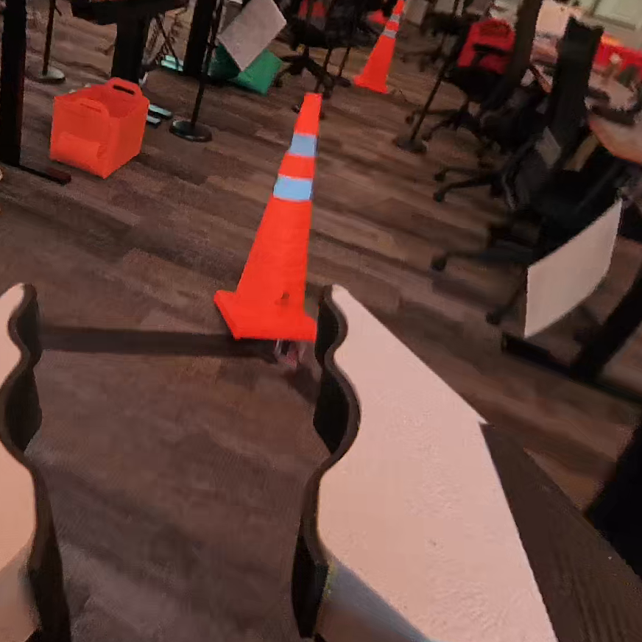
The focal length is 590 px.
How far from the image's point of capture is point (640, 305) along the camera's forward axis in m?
2.308

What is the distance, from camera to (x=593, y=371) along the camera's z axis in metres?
2.458

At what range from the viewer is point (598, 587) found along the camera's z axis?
0.076 meters

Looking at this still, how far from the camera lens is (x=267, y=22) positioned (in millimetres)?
4045

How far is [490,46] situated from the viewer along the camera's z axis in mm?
4485

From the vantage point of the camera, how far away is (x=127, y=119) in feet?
8.152

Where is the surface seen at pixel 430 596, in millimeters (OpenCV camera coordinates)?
(11, 31, 70)

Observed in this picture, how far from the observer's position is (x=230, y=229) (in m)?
2.526

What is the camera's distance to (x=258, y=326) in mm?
1834

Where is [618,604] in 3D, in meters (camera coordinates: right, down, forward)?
(0.031, 0.031, 0.075)

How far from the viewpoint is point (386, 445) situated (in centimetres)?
9.1

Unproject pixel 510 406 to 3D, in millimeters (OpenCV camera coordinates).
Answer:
(583, 284, 2172)
